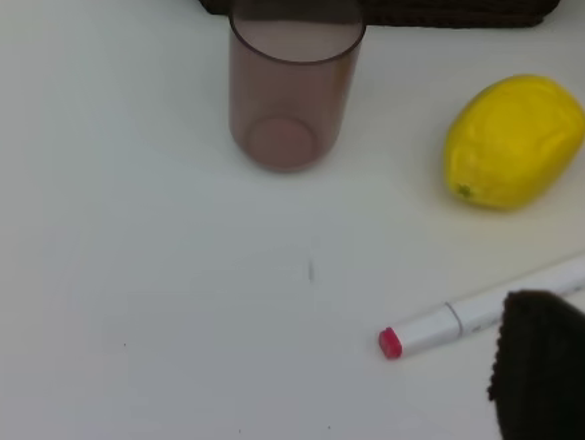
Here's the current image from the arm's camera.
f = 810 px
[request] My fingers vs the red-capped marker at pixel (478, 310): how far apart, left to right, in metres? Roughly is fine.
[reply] 0.12 m right
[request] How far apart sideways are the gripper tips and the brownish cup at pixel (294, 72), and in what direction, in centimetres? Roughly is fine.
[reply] 3 cm right
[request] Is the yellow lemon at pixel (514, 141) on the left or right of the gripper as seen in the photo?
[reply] right
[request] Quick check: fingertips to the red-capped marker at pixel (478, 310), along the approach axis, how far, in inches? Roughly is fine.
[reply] about 9 in
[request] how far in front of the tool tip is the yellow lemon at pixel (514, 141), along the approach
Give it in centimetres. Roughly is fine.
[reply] about 27 cm
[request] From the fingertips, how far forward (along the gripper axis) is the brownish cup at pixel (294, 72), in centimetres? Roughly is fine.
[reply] about 26 cm
